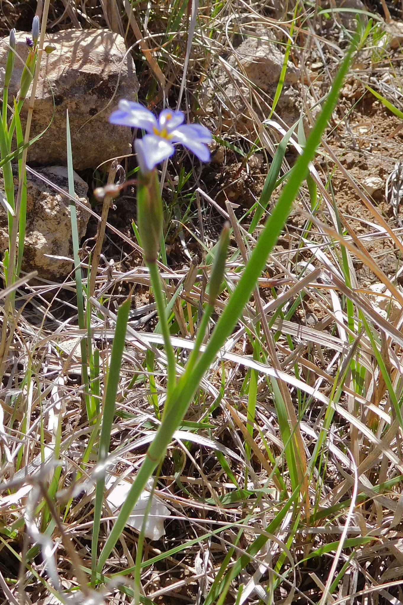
(1) Compute the depth difference, the spot at pixel (295,470) minus the blue flower at pixel (161,134). (in cm)
Solution: The offset in depth of the spot at pixel (295,470) relative to the blue flower at pixel (161,134) is 5.7 cm.
(2) Hey, which is nearer the camera, the flower stem at pixel (164,325) or the spot at pixel (290,509)?
Solution: Between the spot at pixel (290,509) and the flower stem at pixel (164,325), the nearer to the camera turns out to be the flower stem at pixel (164,325).
(3) distance from camera to the green grass blade at pixel (228,314) (cm)?
Solution: The photo places the green grass blade at pixel (228,314) at a depth of 11.9 cm.
